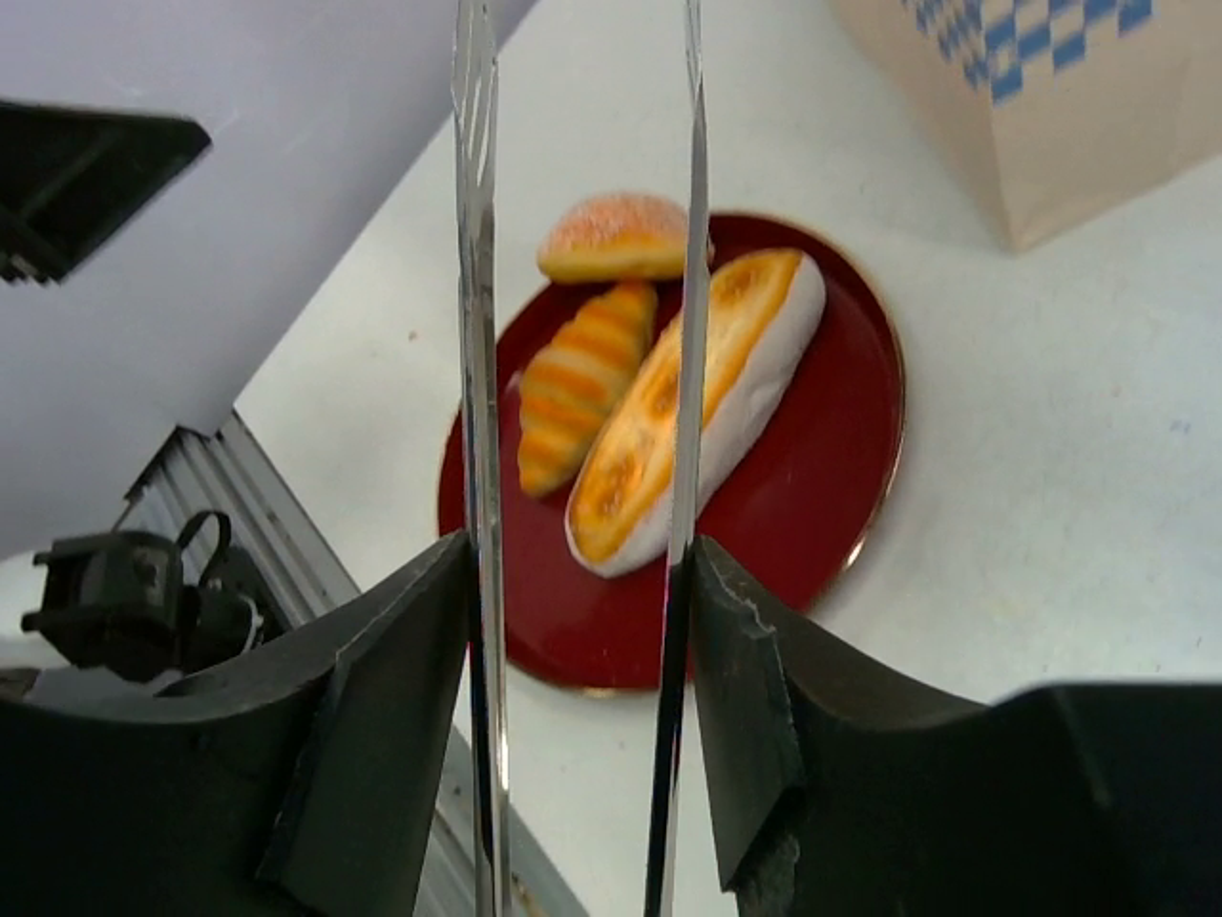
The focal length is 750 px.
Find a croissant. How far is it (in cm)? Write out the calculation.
Location: (579, 377)
Edges: (519, 473), (634, 284)
Apparent span = sqrt((634 - 519)**2 + (473 - 284)**2) = 221 px
Real span ~ 14.0 cm
Distance = focal length * real span / apparent span = 750 * 14.0 / 221 = 47.5 cm
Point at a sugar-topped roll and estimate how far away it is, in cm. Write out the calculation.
Location: (617, 237)
Edges: (547, 237), (686, 237)
Apparent span = 686 - 547 = 139 px
Real span ~ 8.8 cm
Distance = focal length * real span / apparent span = 750 * 8.8 / 139 = 47.5 cm
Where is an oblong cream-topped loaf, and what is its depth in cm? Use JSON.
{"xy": [770, 295], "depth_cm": 39.4}
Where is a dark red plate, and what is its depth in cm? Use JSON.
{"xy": [795, 507], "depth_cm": 38.7}
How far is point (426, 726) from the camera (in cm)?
11.2
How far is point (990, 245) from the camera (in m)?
0.391
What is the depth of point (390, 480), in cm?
57.6
